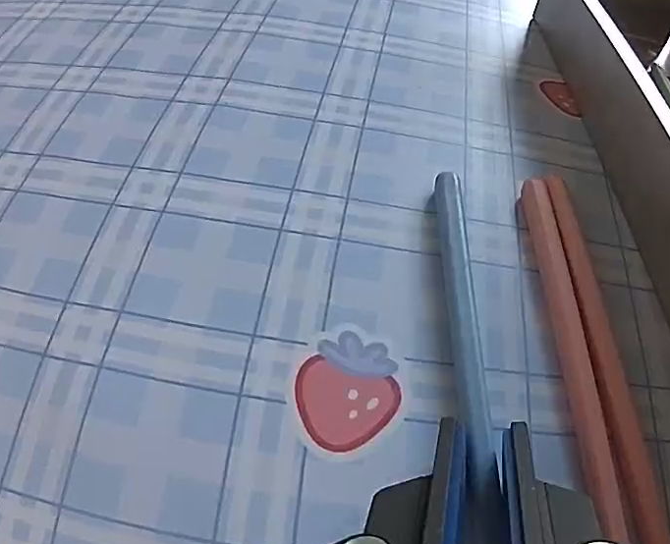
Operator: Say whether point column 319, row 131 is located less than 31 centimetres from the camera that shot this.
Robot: yes
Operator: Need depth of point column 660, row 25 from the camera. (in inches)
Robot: 10.3
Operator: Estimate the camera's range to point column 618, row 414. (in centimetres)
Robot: 13.0
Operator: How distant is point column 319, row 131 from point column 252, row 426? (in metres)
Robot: 0.103
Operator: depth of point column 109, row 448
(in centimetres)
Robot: 12.4
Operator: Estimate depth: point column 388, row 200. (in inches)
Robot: 7.0
